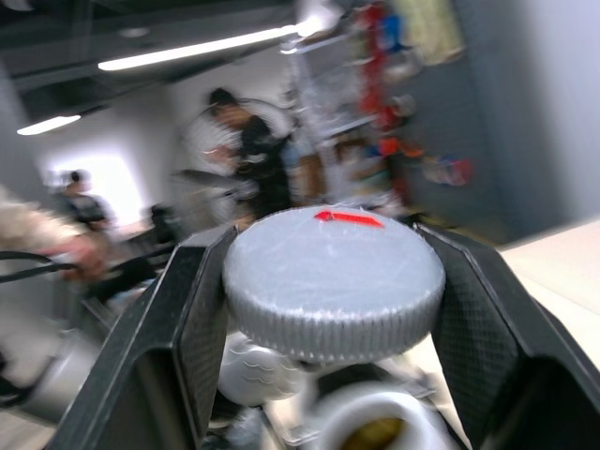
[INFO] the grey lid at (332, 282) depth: 8cm.
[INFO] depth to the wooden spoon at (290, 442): No wooden spoon in view.
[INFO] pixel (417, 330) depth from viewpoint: 7cm.
